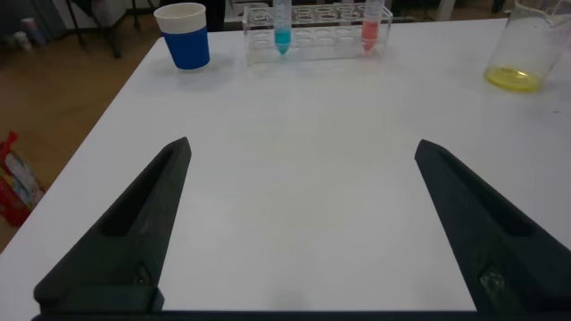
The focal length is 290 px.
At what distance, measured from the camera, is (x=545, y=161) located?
310mm

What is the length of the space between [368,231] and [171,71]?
41.4cm

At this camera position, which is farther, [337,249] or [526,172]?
[526,172]

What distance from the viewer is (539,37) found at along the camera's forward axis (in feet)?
1.17

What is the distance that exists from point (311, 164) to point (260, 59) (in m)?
0.26

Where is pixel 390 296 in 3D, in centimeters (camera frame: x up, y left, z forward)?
(-10.4, -8.3, 21.7)

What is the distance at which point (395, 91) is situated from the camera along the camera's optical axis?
0.42 metres

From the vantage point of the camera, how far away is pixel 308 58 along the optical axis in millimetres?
506

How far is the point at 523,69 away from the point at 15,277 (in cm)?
60.5

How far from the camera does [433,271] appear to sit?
0.751 ft

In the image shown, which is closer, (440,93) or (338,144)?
(338,144)

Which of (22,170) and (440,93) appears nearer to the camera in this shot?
(440,93)

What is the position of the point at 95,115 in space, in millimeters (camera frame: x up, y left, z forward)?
(259, 1093, 1683)

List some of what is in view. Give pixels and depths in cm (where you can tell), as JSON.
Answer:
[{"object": "red tube", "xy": [373, 25], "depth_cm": 46.4}, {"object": "beaker", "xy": [523, 49]}]

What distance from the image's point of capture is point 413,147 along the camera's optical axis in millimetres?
334

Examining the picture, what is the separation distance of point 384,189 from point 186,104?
11.52 inches

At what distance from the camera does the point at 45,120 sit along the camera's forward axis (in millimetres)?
1663

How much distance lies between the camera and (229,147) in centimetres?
34.5
